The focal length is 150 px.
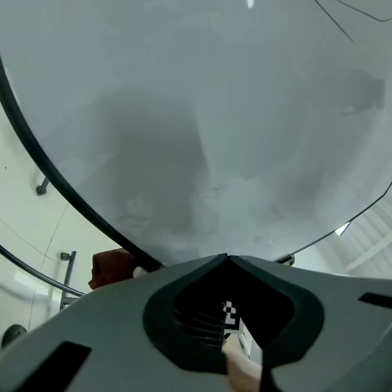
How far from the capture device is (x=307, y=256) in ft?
7.217

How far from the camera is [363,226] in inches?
53.15

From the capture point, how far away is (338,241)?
1971 mm

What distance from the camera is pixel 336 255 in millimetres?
1964

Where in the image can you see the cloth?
(111,267)

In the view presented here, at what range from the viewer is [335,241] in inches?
81.02
